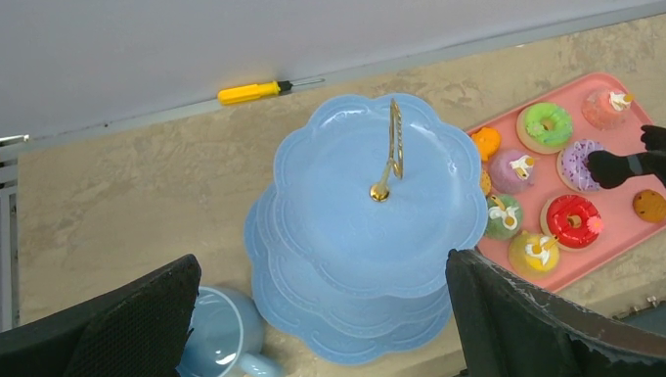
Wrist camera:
**Question:** Can you tell how far point [539, 94] is from the camera, in centimeters?
**Answer:** about 57.1 cm

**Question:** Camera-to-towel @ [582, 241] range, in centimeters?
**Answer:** not in the image

**Question:** cakes visible? (Y/N)
**Answer:** Y

**Question:** Which of these is closer to the viewer: point [51, 361] or the stand @ [361, 243]?
**Answer:** point [51, 361]

**Question:** Quick one: point [565, 263] or the screwdriver, which is farther out from the camera?
**Answer:** the screwdriver

**Question:** Is the round purple cake @ [571, 164] less than 90 cm from the camera? (Y/N)
**Answer:** Y

